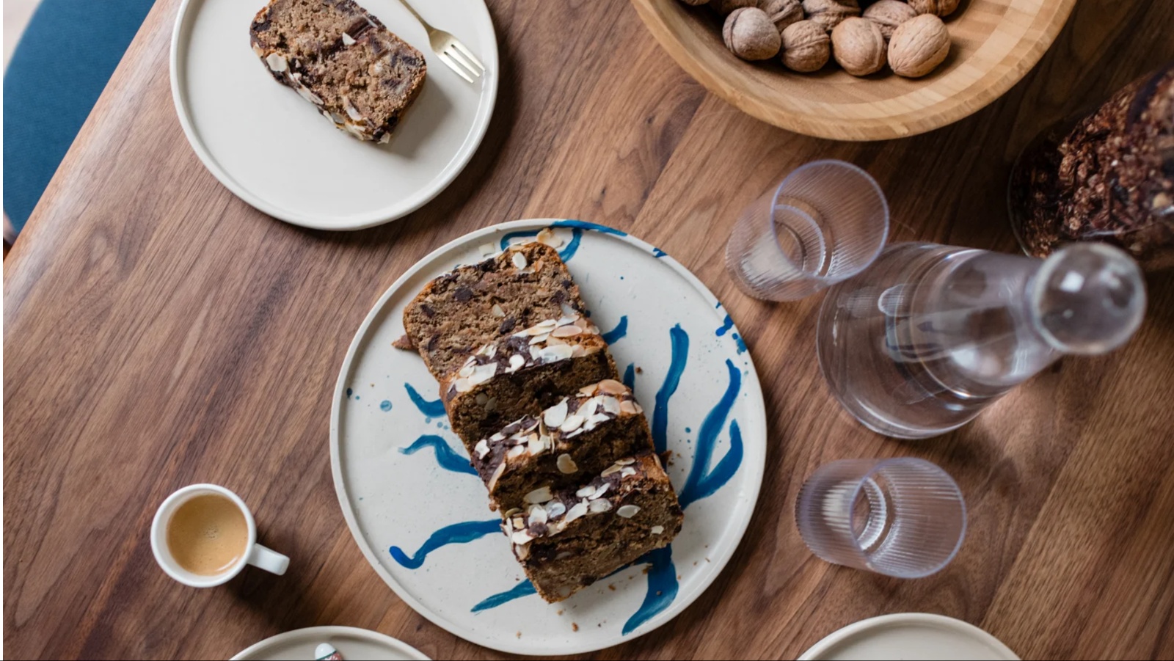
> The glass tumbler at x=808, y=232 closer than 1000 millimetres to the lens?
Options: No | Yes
Yes
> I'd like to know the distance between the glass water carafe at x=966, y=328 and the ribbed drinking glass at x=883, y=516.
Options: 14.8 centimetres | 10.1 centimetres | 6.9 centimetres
14.8 centimetres
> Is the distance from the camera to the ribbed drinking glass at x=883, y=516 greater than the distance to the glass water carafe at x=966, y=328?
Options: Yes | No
Yes
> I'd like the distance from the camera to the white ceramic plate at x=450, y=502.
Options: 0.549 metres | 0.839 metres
0.549 metres
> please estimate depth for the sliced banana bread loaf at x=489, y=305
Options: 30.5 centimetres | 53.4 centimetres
53.4 centimetres
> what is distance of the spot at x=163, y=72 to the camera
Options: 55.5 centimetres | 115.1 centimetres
55.5 centimetres
